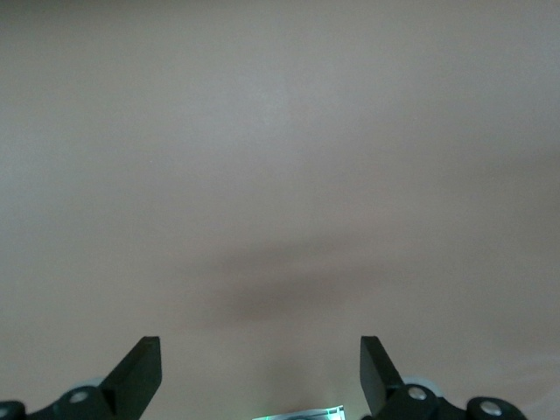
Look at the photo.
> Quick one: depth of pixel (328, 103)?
Roughly 60.7 centimeters.
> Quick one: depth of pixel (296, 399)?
Roughly 70.1 centimeters.
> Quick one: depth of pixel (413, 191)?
Roughly 63.2 centimeters.
